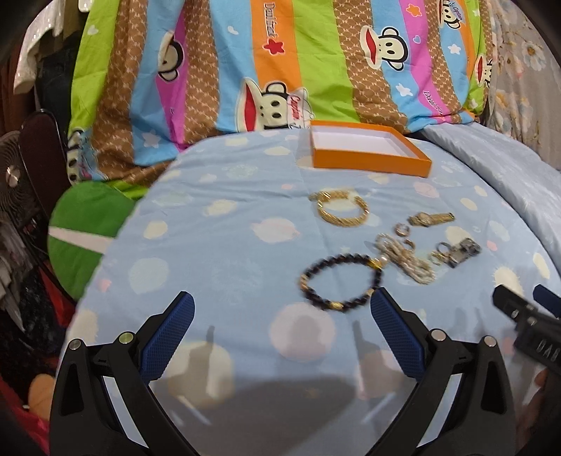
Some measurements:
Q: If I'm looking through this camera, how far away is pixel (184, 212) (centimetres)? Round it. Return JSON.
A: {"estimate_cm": 26}
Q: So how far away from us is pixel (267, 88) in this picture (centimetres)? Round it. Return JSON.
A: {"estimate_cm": 50}
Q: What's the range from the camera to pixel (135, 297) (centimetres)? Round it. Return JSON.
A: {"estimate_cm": 16}
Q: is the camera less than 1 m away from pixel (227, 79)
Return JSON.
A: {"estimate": true}
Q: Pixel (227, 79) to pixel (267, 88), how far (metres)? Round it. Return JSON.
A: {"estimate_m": 0.12}
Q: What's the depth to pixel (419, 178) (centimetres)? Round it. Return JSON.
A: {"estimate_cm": 30}
